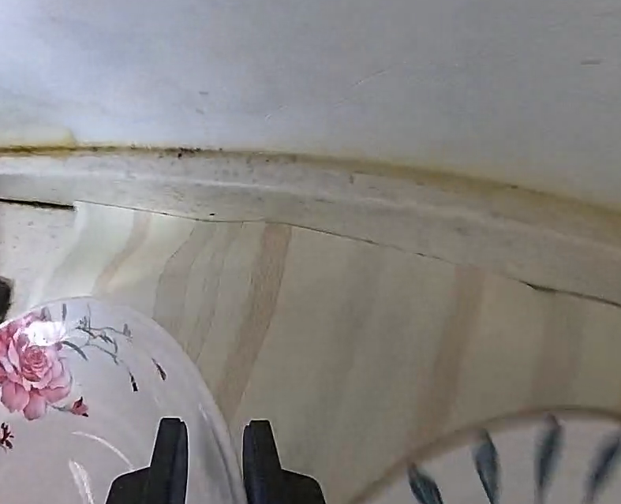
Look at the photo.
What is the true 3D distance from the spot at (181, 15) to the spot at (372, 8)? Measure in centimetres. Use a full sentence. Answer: The segment joining the spot at (181, 15) and the spot at (372, 8) has a length of 6 centimetres.
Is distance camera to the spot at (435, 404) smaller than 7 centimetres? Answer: No.
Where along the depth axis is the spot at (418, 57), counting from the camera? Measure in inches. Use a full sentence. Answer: The camera is separated from the spot at (418, 57) by 5 inches.
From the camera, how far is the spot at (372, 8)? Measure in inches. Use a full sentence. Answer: In this image, the depth of the spot at (372, 8) is roughly 4 inches.
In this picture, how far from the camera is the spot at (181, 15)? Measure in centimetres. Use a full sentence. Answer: The spot at (181, 15) sits 13 centimetres from the camera.
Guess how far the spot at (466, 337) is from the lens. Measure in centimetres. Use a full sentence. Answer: From the lens, the spot at (466, 337) is about 17 centimetres away.
